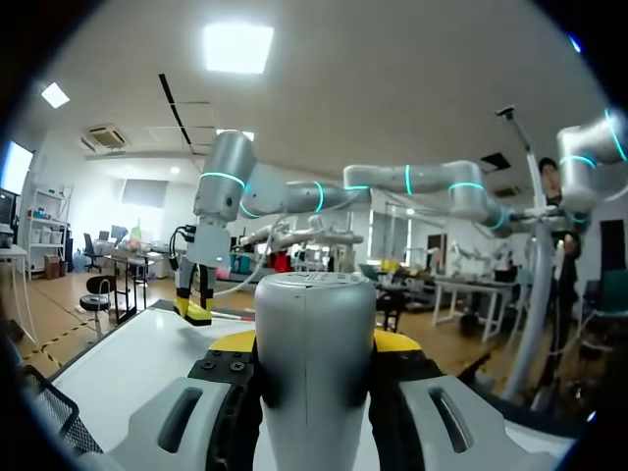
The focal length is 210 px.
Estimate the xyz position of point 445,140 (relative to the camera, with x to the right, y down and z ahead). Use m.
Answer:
(1.747, -1.405, 2.221)

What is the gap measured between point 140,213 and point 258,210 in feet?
16.30

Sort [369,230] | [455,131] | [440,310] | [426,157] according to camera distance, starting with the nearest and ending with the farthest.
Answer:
[455,131]
[426,157]
[440,310]
[369,230]

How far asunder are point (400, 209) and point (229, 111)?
4.36 meters

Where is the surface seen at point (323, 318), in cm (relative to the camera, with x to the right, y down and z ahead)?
(0.1, 2.6, 6.8)

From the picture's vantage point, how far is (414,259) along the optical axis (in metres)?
4.83

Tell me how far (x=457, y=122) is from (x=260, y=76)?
2.26m

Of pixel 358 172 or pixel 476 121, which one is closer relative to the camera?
pixel 358 172

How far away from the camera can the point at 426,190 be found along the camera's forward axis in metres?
0.60

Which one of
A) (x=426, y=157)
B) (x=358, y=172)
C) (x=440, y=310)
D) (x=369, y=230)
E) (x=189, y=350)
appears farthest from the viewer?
(x=369, y=230)

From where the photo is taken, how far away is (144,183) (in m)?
3.47

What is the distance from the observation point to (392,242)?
15.680 feet

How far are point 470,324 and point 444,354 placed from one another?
136.2 centimetres

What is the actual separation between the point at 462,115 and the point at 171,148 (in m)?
4.58

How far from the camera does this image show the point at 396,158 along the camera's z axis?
306.3 cm

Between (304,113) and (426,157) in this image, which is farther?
(426,157)

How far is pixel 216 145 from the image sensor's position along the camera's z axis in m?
0.36

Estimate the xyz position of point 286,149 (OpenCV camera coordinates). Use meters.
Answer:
(-0.548, -1.553, 3.193)

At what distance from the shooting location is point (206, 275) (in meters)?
0.40

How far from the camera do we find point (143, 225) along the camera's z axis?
346.4 cm

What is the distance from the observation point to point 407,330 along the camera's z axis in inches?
103.00

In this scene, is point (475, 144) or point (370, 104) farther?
point (475, 144)

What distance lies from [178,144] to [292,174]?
2.35 metres
